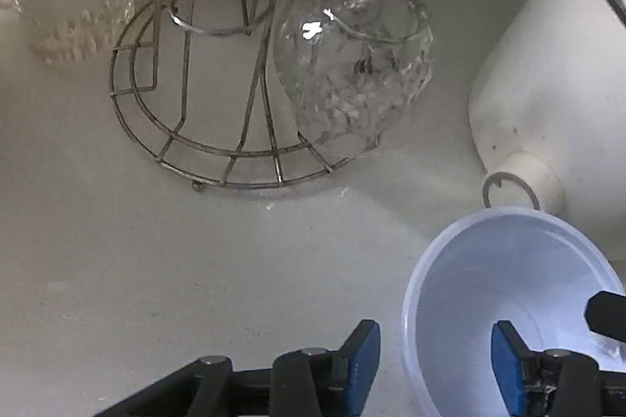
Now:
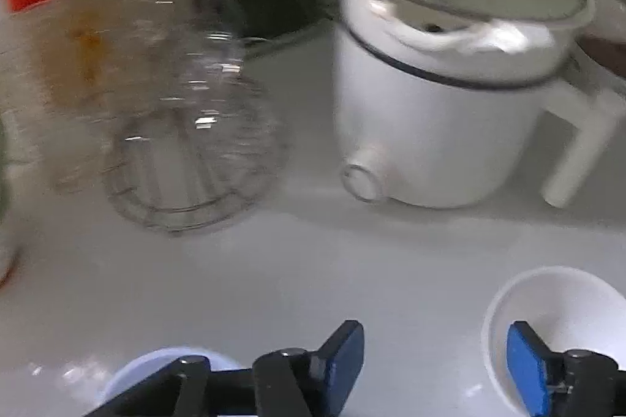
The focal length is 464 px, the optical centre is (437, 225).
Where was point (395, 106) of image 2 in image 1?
[625, 128]
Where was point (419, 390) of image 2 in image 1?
out of view
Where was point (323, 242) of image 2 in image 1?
hidden
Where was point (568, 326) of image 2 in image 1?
out of view
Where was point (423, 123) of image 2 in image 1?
out of view
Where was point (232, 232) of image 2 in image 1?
[291, 209]
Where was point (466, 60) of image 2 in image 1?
out of view
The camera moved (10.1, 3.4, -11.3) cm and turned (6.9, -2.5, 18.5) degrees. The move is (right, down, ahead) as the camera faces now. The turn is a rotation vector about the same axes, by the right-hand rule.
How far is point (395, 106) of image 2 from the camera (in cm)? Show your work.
Match in image 1: (625, 128)
Lens distortion: too large to triangulate
Depth by eye: about 29.5 cm
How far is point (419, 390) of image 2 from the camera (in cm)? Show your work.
Match in image 1: out of view, so can't triangulate
Depth by eye: about 29.0 cm
